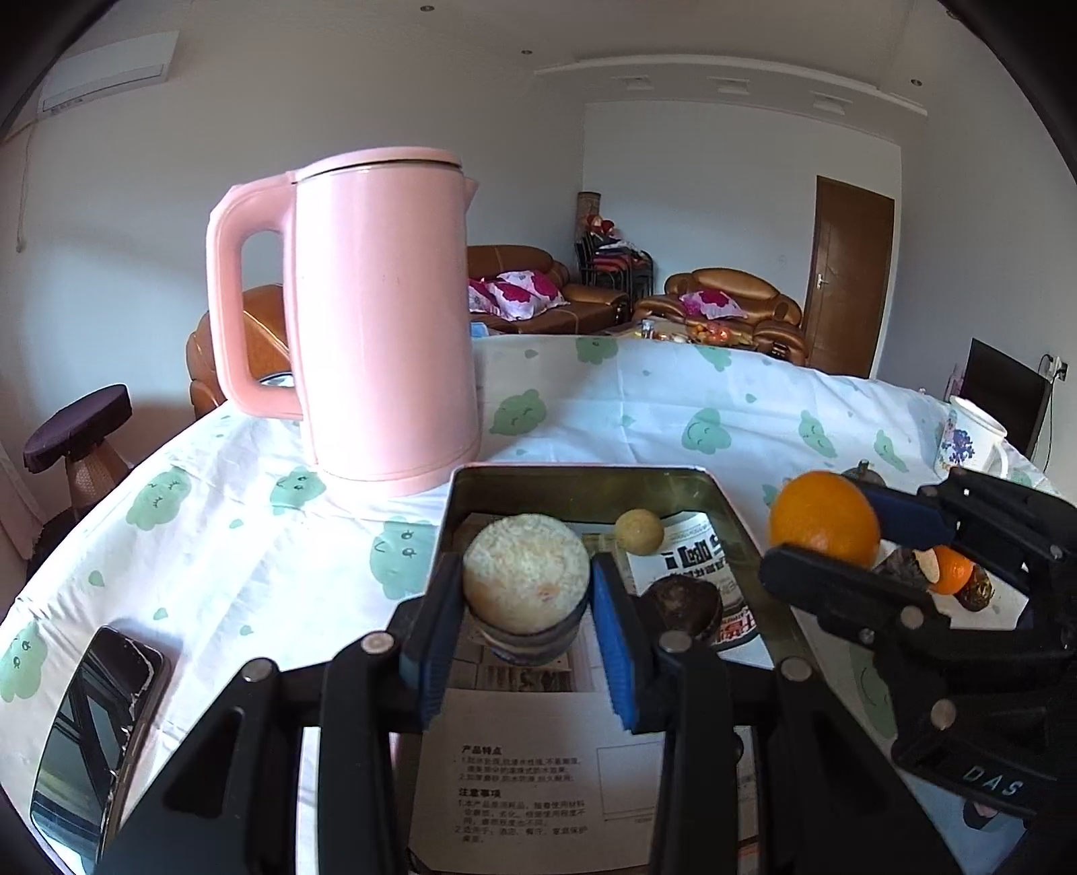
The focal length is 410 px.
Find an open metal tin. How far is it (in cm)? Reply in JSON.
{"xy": [579, 480], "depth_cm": 23.3}
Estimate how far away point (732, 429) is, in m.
0.364
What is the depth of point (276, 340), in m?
0.968
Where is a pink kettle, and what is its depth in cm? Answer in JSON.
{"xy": [377, 310], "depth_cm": 22.2}
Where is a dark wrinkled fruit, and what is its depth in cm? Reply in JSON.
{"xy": [684, 606], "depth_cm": 16.1}
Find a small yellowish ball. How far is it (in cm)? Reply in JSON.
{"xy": [640, 532], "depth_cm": 21.8}
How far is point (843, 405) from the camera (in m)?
0.379
